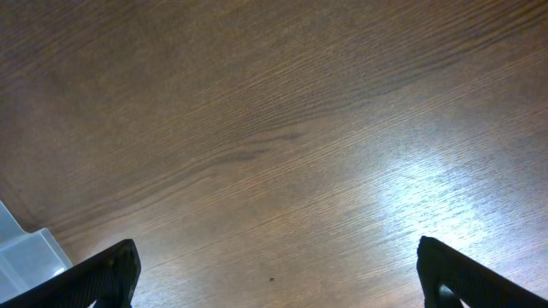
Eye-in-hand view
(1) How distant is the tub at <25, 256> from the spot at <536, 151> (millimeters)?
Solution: 576 mm
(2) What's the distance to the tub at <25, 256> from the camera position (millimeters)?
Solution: 329 mm
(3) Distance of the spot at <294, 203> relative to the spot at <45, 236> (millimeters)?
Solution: 295 mm
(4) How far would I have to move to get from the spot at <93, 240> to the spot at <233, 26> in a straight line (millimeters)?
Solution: 290 mm
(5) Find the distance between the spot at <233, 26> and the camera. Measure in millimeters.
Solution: 259 mm
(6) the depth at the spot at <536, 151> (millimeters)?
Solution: 276 mm
